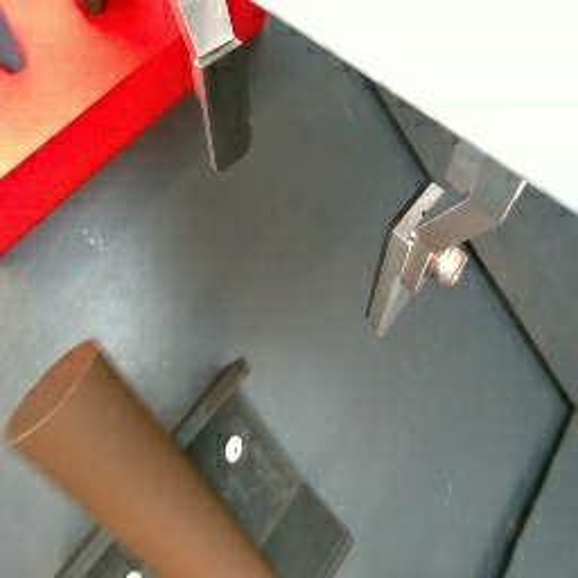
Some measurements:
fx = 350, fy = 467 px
Input: Which of the spot at 461,518 or the spot at 147,25 is the shorter distance from the camera?
Options: the spot at 147,25 | the spot at 461,518
Output: the spot at 147,25
Input: Which of the spot at 290,518 or the spot at 407,409 is the shorter distance from the camera?
Options: the spot at 290,518 | the spot at 407,409
Output: the spot at 290,518
Input: Which of the spot at 527,333 or the spot at 290,529 is the shorter distance from the camera?
Options: the spot at 527,333 | the spot at 290,529
Output: the spot at 290,529
Input: What's the distance from my viewpoint to the spot at 396,360?
Options: 10.8 cm | 27.1 cm | 17.1 cm | 42.7 cm
Output: 27.1 cm
